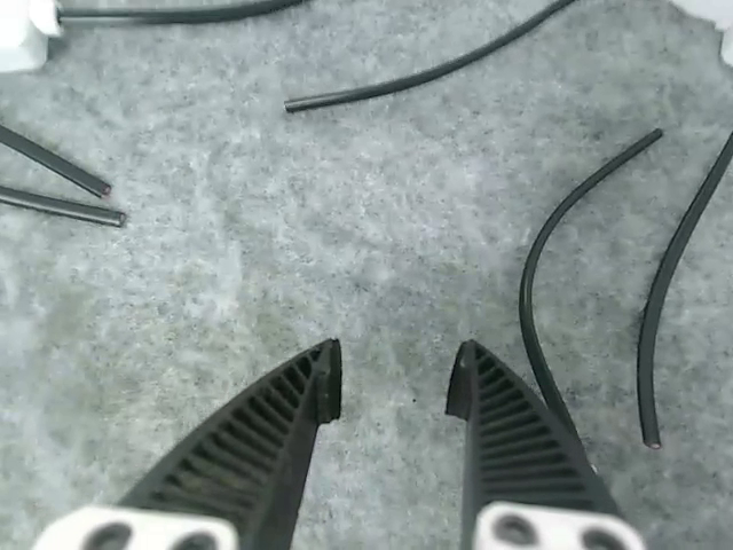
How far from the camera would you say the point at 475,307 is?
167mm

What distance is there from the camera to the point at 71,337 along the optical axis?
0.536ft

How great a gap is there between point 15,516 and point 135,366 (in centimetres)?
5.6

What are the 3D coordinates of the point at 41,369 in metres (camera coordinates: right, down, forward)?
(-0.105, 0.029, 0.161)

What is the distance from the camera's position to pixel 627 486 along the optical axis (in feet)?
0.519

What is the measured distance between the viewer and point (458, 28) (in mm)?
184

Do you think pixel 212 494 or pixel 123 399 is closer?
pixel 212 494

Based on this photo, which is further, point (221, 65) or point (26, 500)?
point (221, 65)

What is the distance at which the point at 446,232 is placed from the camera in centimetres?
17.1

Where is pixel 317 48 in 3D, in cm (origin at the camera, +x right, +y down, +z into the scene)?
(-2.1, -8.0, 18.2)

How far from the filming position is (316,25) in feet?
0.601

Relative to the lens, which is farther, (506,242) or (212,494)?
(506,242)

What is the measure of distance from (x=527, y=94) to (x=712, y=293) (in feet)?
0.295

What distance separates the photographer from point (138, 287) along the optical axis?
16.7cm

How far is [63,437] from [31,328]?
0.117 feet

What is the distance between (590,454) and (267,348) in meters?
0.105

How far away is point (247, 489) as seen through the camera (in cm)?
8.3
